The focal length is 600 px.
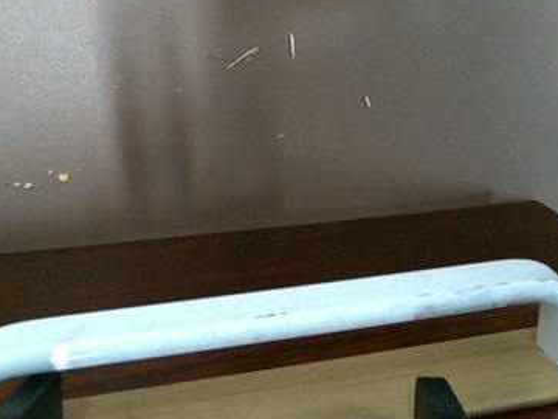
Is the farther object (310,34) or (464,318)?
(310,34)

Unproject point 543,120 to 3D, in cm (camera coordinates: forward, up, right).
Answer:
(31.4, 4.7, 14.0)

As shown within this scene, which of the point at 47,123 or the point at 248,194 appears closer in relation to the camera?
the point at 47,123

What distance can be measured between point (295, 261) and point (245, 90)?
82 millimetres

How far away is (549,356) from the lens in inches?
7.21

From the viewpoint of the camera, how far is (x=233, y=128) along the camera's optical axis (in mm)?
284

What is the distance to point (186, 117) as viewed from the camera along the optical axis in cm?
27.7

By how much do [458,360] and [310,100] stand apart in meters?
0.147

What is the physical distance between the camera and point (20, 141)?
10.53 inches

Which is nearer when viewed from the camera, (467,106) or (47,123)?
(47,123)

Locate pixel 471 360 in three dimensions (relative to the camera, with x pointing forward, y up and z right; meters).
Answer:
(0.182, -0.045, 0.057)

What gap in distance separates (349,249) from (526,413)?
12.1 centimetres

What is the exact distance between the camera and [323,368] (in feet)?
0.588

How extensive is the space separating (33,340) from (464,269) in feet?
0.377

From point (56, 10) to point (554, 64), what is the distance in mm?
242

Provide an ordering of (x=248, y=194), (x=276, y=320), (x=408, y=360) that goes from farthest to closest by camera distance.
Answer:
(x=248, y=194) > (x=408, y=360) > (x=276, y=320)

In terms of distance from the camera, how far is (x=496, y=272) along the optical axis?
0.557ft

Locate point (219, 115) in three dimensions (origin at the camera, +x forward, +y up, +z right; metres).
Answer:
(0.280, 0.044, -0.028)

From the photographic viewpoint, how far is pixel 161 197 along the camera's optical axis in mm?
291

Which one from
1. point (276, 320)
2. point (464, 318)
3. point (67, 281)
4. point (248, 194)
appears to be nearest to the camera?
point (276, 320)

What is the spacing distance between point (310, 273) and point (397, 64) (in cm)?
11.1

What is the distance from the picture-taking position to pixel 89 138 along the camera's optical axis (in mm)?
273

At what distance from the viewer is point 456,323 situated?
8.23 inches
